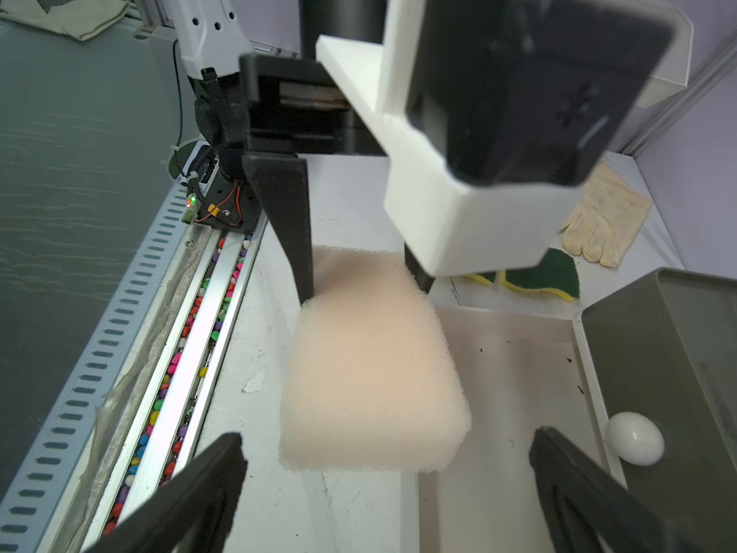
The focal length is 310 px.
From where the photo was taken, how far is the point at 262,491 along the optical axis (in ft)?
0.981

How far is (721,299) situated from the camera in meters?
0.211

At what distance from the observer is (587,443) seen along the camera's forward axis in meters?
0.278

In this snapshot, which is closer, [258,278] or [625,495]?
[625,495]

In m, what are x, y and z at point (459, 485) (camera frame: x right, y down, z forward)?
(0.076, 0.160, 0.255)

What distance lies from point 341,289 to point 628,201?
0.679m

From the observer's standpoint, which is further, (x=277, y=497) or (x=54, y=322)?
(x=54, y=322)

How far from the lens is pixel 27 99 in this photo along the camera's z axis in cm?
47.2

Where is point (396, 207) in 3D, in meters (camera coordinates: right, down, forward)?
(0.006, -0.014, 0.067)

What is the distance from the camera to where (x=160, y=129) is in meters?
0.485

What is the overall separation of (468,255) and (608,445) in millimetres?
254

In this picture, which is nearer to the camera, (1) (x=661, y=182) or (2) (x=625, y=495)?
(2) (x=625, y=495)

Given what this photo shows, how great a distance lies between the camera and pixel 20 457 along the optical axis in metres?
0.289

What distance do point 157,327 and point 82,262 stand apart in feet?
0.396

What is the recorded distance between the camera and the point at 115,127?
1.551ft

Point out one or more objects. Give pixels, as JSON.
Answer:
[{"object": "drawer", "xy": [582, 359]}]

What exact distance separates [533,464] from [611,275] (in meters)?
0.528

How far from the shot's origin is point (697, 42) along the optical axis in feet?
1.659
